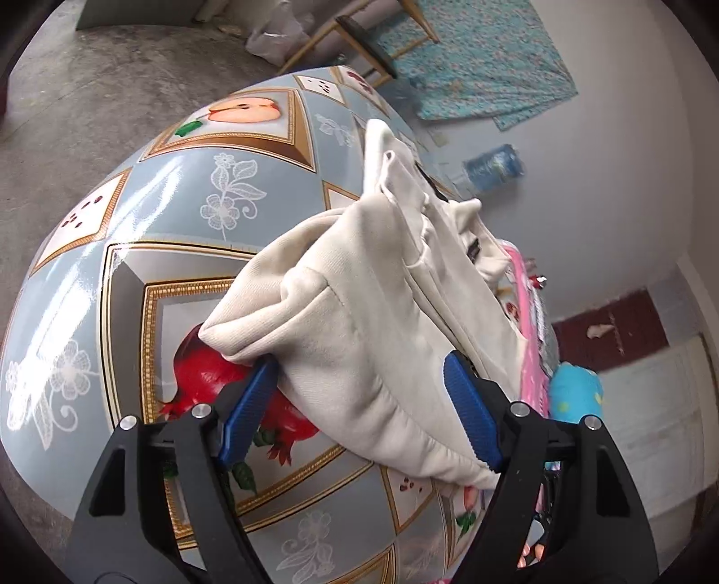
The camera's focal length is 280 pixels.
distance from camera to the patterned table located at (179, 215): 10.7 cm
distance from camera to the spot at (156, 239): 9.5 cm
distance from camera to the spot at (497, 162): 155.9 cm
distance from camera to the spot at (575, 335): 244.0 cm
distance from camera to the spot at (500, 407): 7.5 cm
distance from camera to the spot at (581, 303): 246.4 cm
